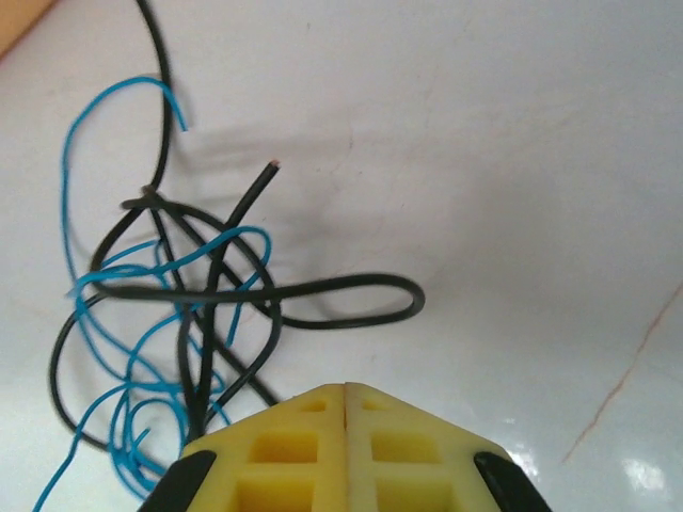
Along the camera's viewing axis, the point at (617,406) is 11 centimeters out.
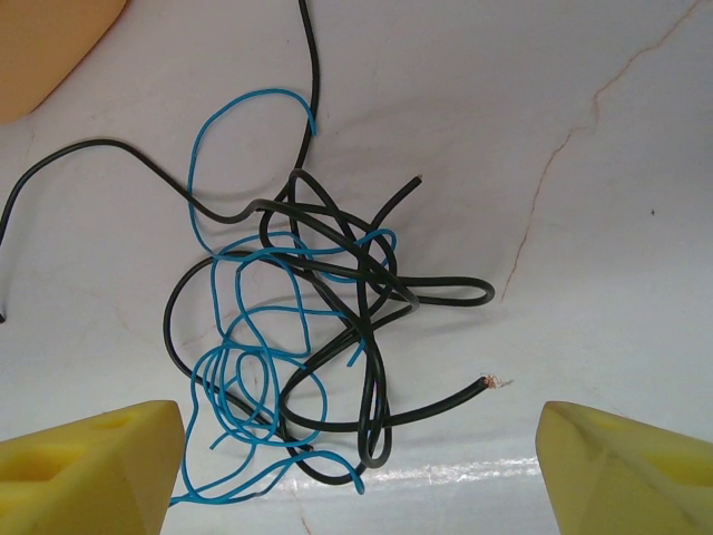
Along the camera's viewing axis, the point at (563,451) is 8 centimeters out.
